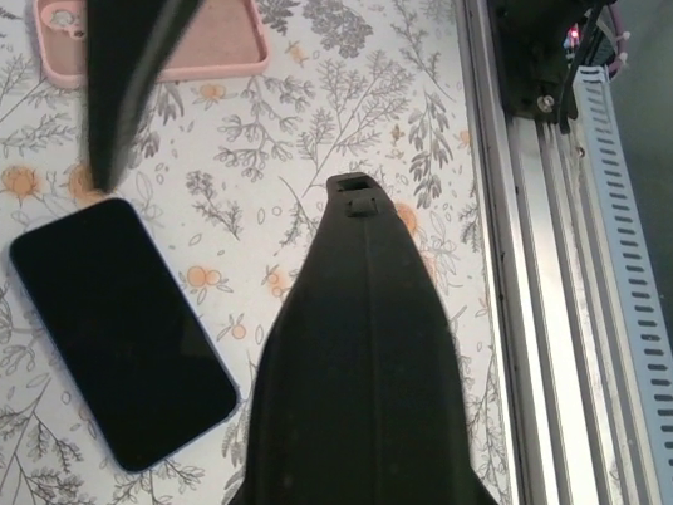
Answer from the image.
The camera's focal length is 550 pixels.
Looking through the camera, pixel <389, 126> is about 41.8cm away.
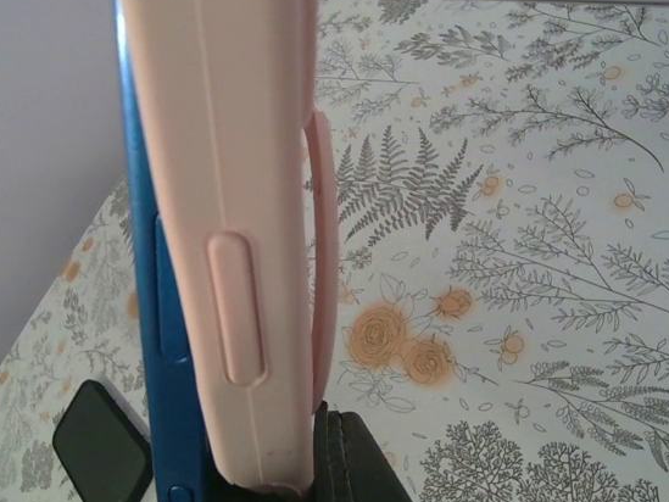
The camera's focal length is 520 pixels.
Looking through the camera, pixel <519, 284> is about 30.8cm away.
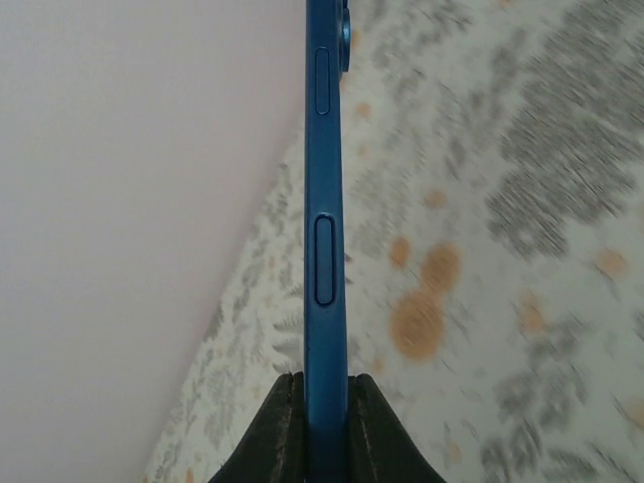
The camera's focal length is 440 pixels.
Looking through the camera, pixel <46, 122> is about 36.5cm away.
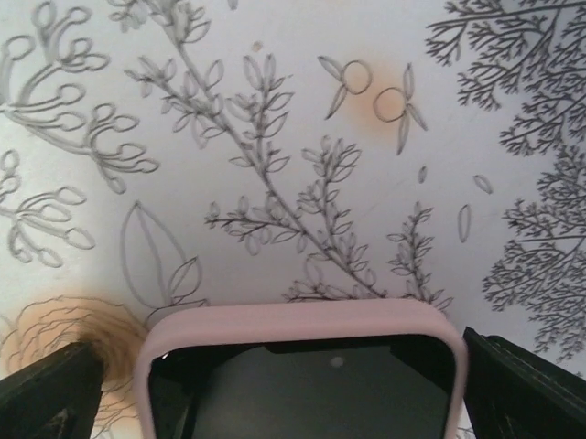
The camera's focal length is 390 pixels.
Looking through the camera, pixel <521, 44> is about 7.9cm away.
